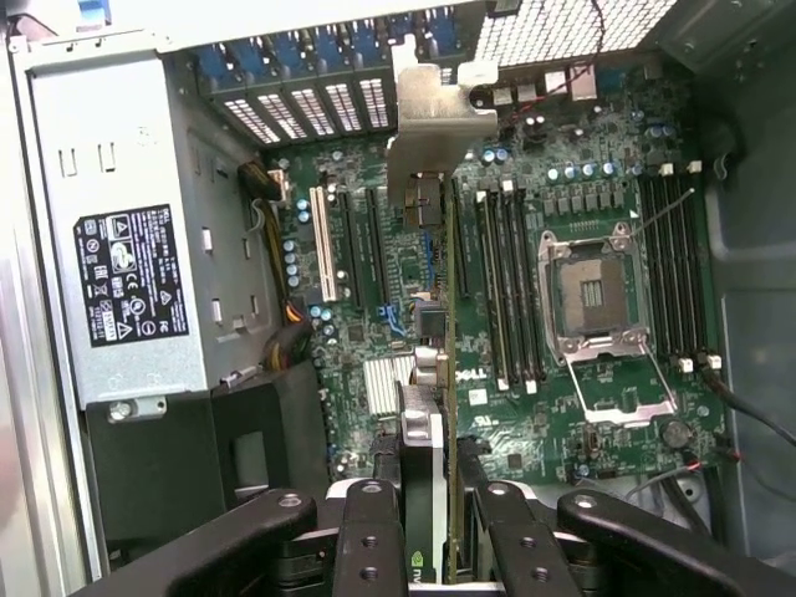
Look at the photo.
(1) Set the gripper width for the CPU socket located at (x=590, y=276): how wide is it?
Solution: 7.8 cm
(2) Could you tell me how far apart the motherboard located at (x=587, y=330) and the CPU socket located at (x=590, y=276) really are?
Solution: 4.1 cm
